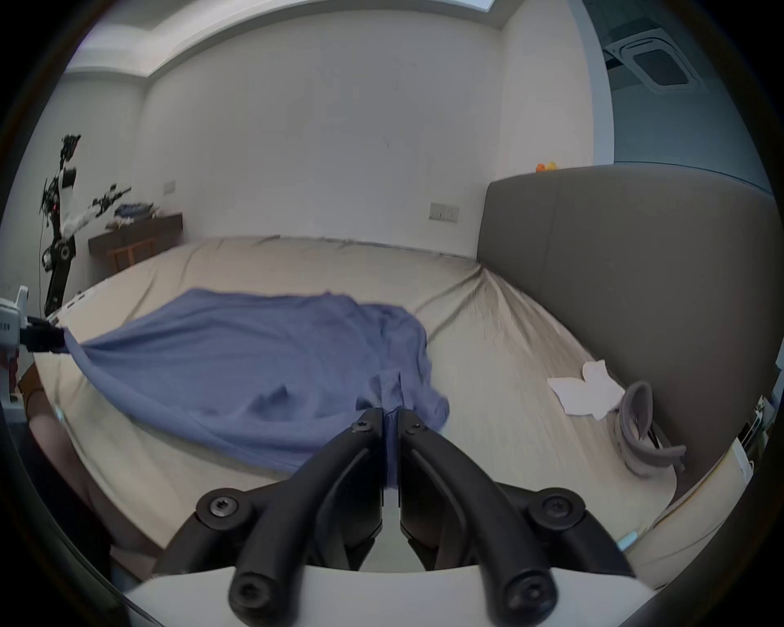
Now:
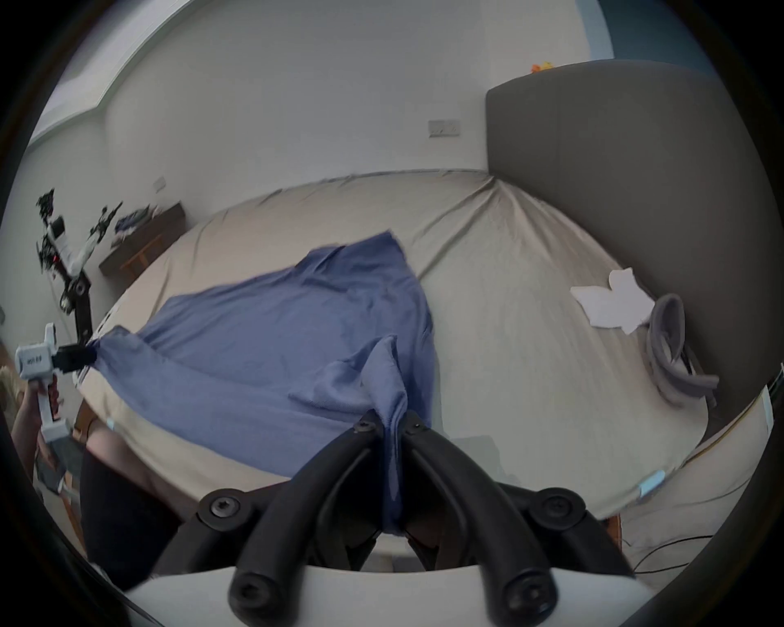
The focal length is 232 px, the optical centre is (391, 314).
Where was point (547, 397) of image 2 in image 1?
[525, 476]
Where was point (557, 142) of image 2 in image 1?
[547, 240]
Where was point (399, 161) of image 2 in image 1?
[396, 236]
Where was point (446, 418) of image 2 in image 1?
hidden
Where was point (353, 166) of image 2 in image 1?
[353, 231]
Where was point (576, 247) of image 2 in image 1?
[554, 340]
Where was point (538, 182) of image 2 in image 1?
[523, 276]
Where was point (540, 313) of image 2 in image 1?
[519, 401]
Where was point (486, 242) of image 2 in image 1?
[472, 330]
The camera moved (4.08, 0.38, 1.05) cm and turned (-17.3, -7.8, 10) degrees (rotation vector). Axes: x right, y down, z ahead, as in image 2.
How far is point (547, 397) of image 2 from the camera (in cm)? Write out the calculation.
In image 1: (525, 476)
Lens distortion: too large to triangulate
Depth by eye ≈ 21.0 cm
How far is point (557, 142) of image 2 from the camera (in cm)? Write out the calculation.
In image 1: (547, 240)
Lens distortion: too large to triangulate
Depth by eye ≈ 45.4 cm
